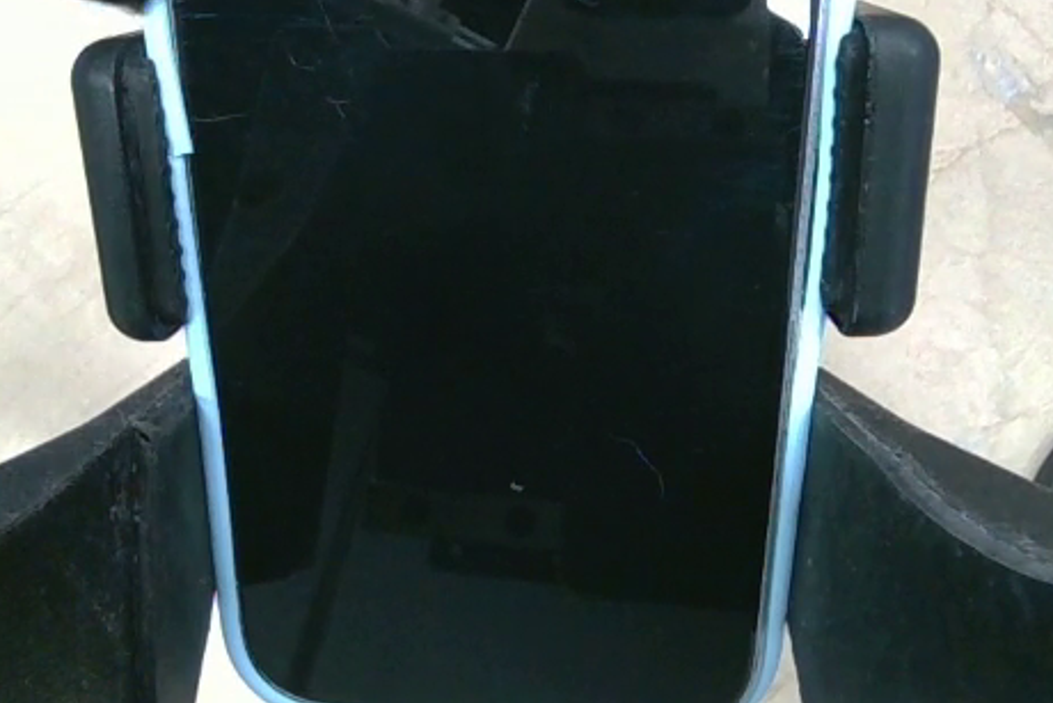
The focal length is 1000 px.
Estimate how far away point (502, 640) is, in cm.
13.0
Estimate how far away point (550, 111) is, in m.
0.110
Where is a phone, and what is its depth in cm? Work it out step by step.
Location: (495, 67)
Edge pixels: (173, 176), (825, 230)
Apparent span = sqrt((825 - 173)**2 + (230 - 176)**2) = 654 px
Actual span ~ 7.4 cm
Depth = focal length * actual span / apparent span = 1000 * 7.4 / 654 = 11.3 cm
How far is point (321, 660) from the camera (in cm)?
13.3
